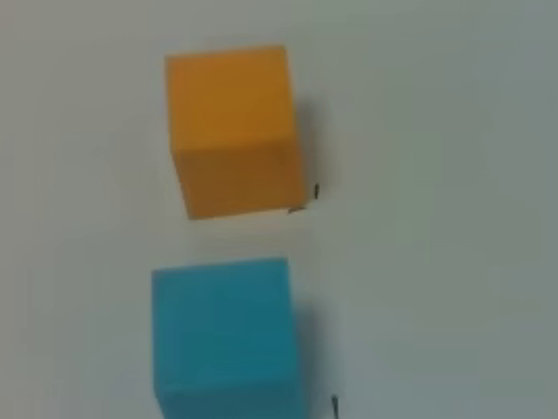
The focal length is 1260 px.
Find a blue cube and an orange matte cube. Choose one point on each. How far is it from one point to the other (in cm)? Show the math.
Blue cube: pixel (227, 334), depth: about 36.2 cm
Orange matte cube: pixel (231, 98), depth: about 41.0 cm
Gap across the image: about 7.3 cm
Depth gap = 41.0 - 36.2 = 4.8 cm
Distance = sqrt(gap across the image^2 + depth gap^2) = sqrt(7.3^2 + 4.8^2) = 8.7 cm
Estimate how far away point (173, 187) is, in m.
0.44
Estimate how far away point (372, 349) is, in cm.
40.5
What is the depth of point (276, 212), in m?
0.43
